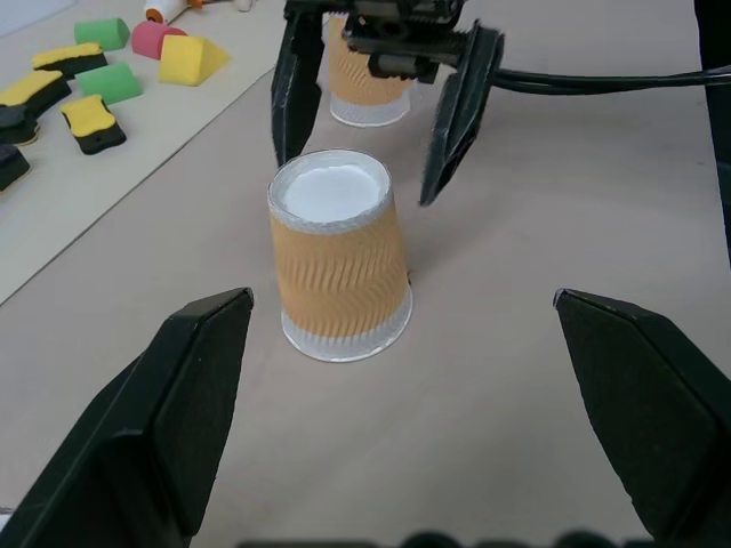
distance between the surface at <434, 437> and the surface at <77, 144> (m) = 0.39
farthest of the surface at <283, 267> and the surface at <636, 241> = surface at <636, 241>
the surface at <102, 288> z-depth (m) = 0.27
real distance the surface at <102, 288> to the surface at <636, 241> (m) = 0.32
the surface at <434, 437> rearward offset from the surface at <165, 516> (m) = 0.13
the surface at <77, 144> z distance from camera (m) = 0.39
